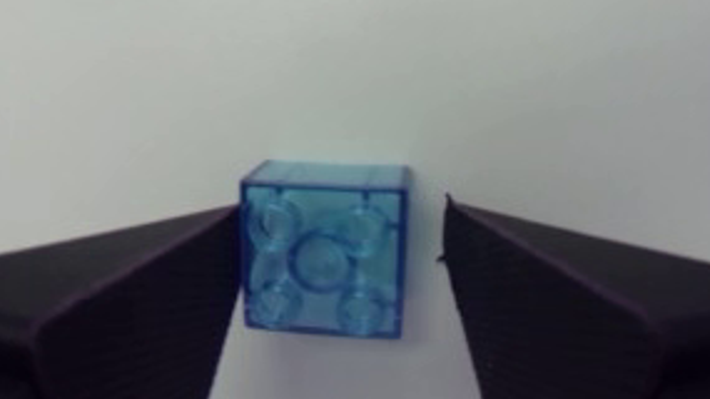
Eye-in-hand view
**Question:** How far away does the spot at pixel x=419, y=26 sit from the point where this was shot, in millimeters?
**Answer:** 110 mm

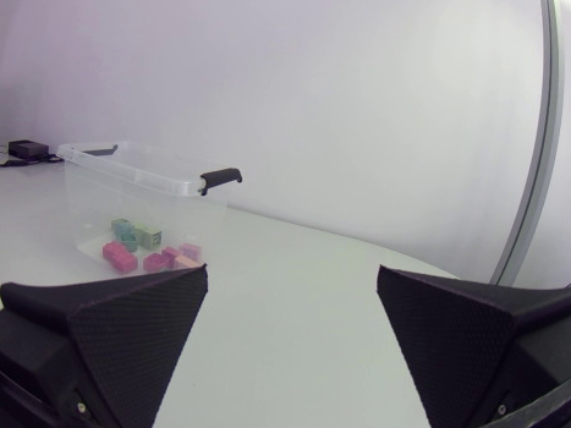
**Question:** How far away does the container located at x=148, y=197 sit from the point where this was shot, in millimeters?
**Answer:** 304 mm

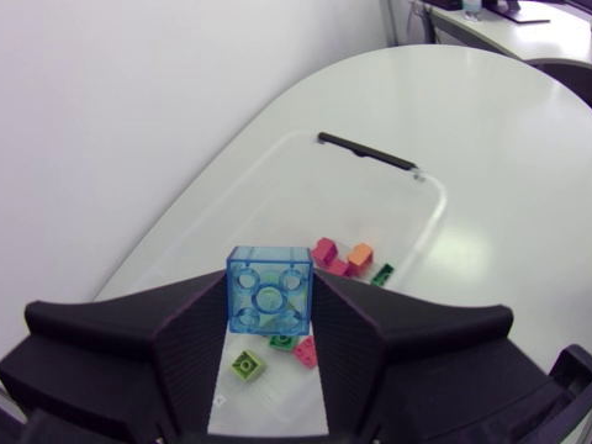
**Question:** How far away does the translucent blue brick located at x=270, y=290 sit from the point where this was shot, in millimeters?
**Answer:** 98 mm

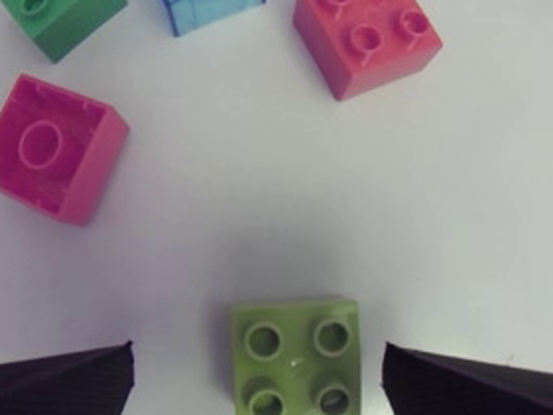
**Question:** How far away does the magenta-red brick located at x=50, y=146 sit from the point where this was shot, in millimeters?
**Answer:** 108 mm

